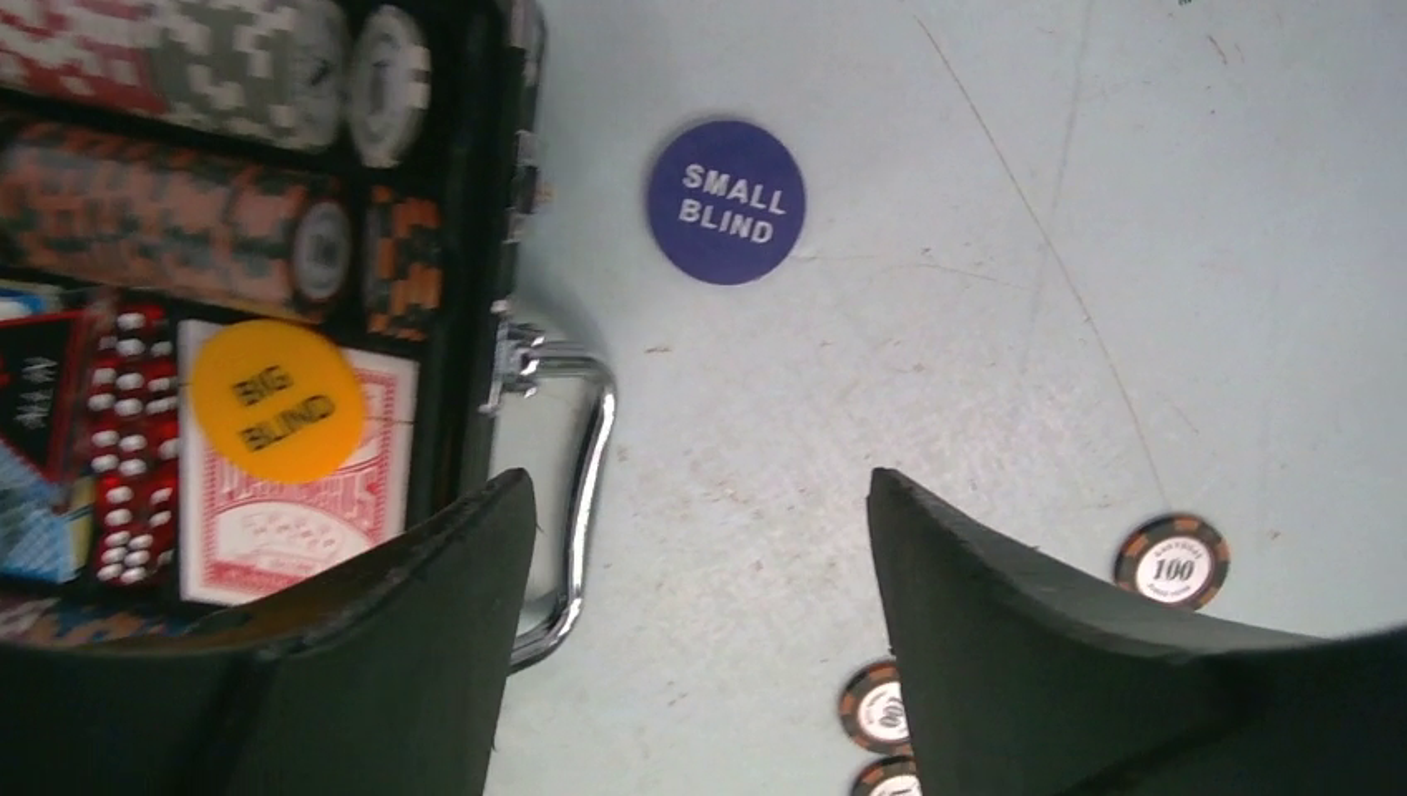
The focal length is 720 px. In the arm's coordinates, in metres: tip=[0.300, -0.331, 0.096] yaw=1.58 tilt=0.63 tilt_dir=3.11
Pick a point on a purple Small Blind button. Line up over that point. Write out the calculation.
Purple Small Blind button: at (725, 199)
Going straight down, the gripper lands at: (694, 390)
Offset right in the image ≈ 0.010 m
Offset up in the image ≈ 0.060 m
Image right, in the arm's axes = (cos(yaw), sin(yaw)) = (cos(1.58), sin(1.58)) = (-0.009, 1.000)
Image up, in the arm's axes = (-sin(yaw), cos(yaw)) = (-1.000, -0.009)
Move = offset right × image right + offset up × image up = 0.010 × (-0.009, 1.000) + 0.060 × (-1.000, -0.009) = (-0.060, 0.009) m
Goal = tip + move = (0.300, -0.331) + (-0.060, 0.009) = (0.240, -0.322) m
Length of the move = √((-0.060)² + 0.009²) = 0.061 m
Lined up before the move (within 0.02 m)? 0.061 ≥ 0.02, so no
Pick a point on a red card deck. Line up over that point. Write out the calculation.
Red card deck: at (284, 531)
Going straight down, the gripper lands at: (694, 390)
Offset right in the image ≈ -0.125 m
Offset up in the image ≈ -0.037 m
Image right, in the arm's axes = (cos(yaw), sin(yaw)) = (cos(1.58), sin(1.58)) = (-0.009, 1.000)
Image up, in the arm's axes = (-sin(yaw), cos(yaw)) = (-1.000, -0.009)
Move = offset right × image right + offset up × image up = -0.125 × (-0.009, 1.000) + (-0.037) × (-1.000, -0.009) = (0.038, -0.125) m
Goal = tip + move = (0.300, -0.331) + (0.038, -0.125) = (0.338, -0.456) m
Length of the move = √(0.038² + (-0.125)²) = 0.131 m
Lined up before the move (within 0.02 m)? 0.131 ≥ 0.02, so no
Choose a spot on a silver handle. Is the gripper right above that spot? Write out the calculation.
Silver handle: at (579, 499)
Going straight down, the gripper lands at: (694, 390)
Offset right in the image ≈ -0.038 m
Offset up in the image ≈ -0.036 m
Image right, in the arm's axes = (cos(yaw), sin(yaw)) = (cos(1.58), sin(1.58)) = (-0.009, 1.000)
Image up, in the arm's axes = (-sin(yaw), cos(yaw)) = (-1.000, -0.009)
Move = offset right × image right + offset up × image up = -0.038 × (-0.009, 1.000) + (-0.036) × (-1.000, -0.009) = (0.036, -0.038) m
Goal = tip + move = (0.300, -0.331) + (0.036, -0.038) = (0.336, -0.369) m
Length of the move = √(0.036² + (-0.038)²) = 0.052 m
Lined up (within 0.02 m)? 0.052 ≥ 0.02, so no
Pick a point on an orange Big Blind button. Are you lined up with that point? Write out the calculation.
Orange Big Blind button: at (274, 400)
Going straight down, the gripper lands at: (694, 390)
Offset right in the image ≈ -0.119 m
Offset up in the image ≈ 0.006 m
Image right, in the arm's axes = (cos(yaw), sin(yaw)) = (cos(1.58), sin(1.58)) = (-0.009, 1.000)
Image up, in the arm's axes = (-sin(yaw), cos(yaw)) = (-1.000, -0.009)
Move = offset right × image right + offset up × image up = -0.119 × (-0.009, 1.000) + 0.006 × (-1.000, -0.009) = (-0.005, -0.119) m
Goal = tip + move = (0.300, -0.331) + (-0.005, -0.119) = (0.295, -0.450) m
Length of the move = √((-0.005)² + (-0.119)²) = 0.119 m
Lined up (within 0.02 m)? 0.119 ≥ 0.02, so no
